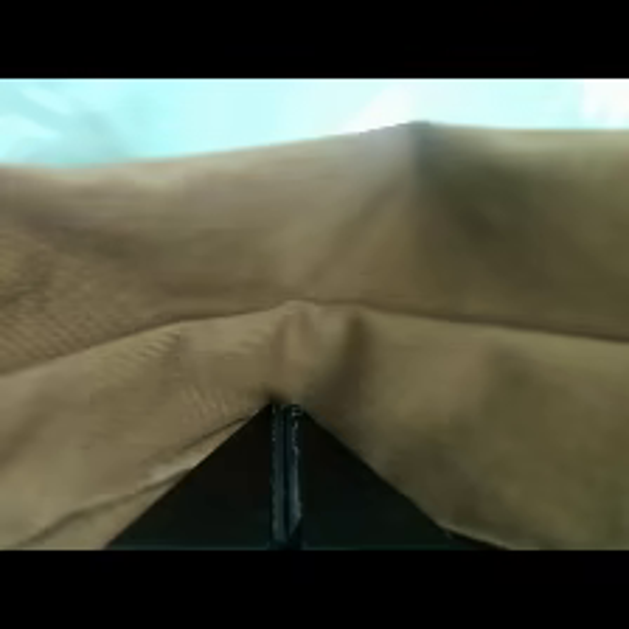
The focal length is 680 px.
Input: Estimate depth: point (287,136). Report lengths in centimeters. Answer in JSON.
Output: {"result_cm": 18.2}
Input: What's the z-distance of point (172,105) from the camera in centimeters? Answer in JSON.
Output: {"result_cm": 16.0}
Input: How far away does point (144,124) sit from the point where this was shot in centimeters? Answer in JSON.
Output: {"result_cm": 15.8}
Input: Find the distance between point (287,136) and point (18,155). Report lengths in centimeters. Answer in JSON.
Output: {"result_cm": 7.0}
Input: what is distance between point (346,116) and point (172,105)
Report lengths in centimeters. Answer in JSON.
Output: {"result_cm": 5.4}
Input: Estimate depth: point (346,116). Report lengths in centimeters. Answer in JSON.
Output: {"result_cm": 19.2}
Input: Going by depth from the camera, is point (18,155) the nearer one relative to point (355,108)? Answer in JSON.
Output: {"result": true}
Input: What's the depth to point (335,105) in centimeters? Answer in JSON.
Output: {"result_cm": 18.9}
